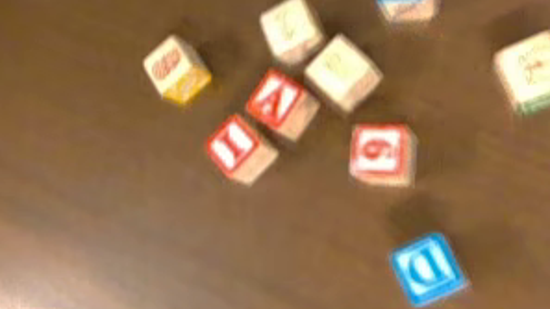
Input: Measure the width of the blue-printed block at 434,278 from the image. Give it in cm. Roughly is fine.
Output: Looks like 3 centimeters.
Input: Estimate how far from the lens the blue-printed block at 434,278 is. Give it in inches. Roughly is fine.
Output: Somewhere near 12 inches.
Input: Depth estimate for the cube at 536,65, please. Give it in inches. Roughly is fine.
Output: Around 13 inches.
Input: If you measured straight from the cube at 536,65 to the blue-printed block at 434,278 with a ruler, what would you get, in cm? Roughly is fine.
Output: Somewhere around 13 centimeters.
